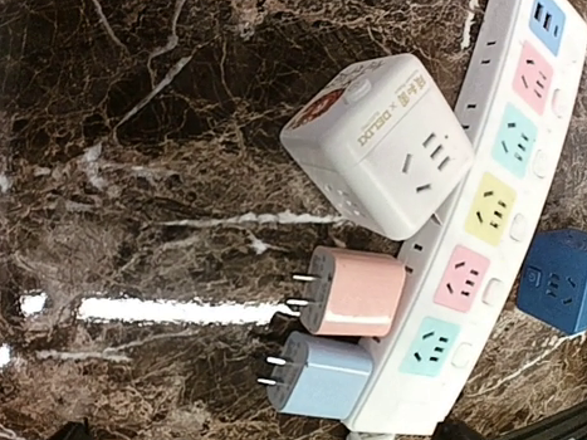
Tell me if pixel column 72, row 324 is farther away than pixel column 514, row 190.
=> no
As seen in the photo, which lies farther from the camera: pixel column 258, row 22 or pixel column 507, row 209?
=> pixel column 507, row 209
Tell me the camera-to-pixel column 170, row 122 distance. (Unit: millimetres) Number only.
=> 181
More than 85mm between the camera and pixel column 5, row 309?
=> yes
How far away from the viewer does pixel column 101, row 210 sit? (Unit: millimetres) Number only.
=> 178
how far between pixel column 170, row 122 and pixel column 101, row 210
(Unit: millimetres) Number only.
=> 50
